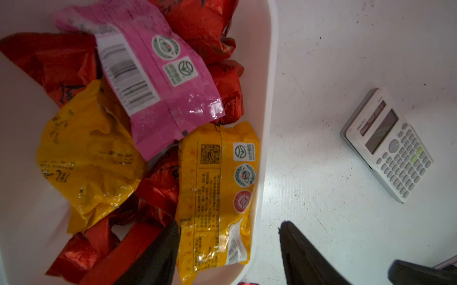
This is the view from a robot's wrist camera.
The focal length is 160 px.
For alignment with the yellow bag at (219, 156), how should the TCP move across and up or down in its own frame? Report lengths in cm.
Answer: In gripper coordinates, pointing the fingers straight at the yellow bag at (219, 156) calls for a shift of 0.6 centimetres left and 3.3 centimetres up.
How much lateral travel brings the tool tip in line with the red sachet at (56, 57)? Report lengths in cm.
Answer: Roughly 10.8 centimetres left for the red sachet at (56, 57).
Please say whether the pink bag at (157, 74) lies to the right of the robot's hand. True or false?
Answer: false
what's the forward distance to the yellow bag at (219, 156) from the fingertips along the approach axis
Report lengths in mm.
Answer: That'd be 25 millimetres.
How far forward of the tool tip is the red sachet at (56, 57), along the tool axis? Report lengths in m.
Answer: Roughly 0.049 metres ahead of the tips.
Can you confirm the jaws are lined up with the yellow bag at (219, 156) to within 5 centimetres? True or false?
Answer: true
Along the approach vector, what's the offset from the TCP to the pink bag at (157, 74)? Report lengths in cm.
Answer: It's 2.4 centimetres.
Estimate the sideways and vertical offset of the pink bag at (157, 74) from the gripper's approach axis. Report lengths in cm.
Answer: To line the gripper up with the pink bag at (157, 74) in its own frame, it should move 3.6 centimetres left and 7.9 centimetres up.
